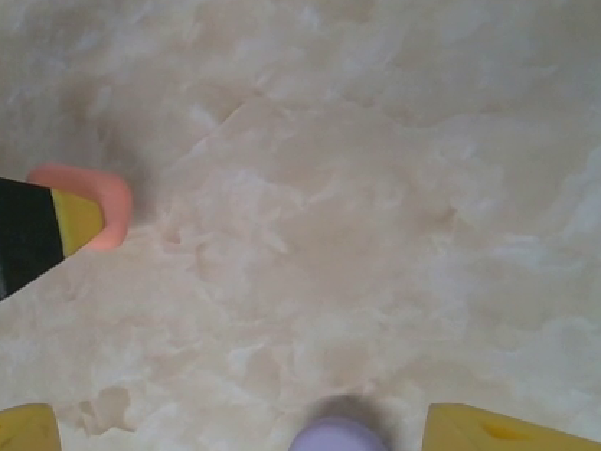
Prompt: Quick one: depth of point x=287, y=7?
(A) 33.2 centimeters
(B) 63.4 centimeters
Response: (A) 33.2 centimeters

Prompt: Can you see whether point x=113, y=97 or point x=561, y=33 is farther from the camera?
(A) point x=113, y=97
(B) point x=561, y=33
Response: (A) point x=113, y=97

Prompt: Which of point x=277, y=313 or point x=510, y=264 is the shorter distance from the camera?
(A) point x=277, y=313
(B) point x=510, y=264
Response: (B) point x=510, y=264

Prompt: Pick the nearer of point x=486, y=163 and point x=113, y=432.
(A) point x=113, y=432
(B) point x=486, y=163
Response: (B) point x=486, y=163

